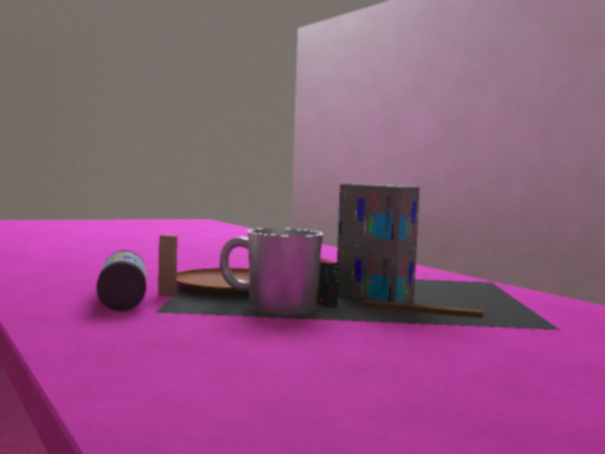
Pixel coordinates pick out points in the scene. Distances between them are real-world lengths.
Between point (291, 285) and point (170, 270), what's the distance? roughly 13.9 centimetres
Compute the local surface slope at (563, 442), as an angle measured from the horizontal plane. roughly 0 deg
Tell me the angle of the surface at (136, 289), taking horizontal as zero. roughly 90 deg
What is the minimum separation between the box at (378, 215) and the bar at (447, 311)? roughly 0.7 centimetres
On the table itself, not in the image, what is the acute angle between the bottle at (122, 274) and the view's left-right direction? roughly 78 deg
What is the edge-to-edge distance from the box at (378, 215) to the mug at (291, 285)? roughly 5.1 centimetres
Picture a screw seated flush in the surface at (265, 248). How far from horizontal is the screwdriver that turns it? roughly 3 deg
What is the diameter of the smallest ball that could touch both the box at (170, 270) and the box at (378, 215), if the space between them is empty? roughly 16.3 centimetres
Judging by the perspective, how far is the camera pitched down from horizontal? roughly 5 deg
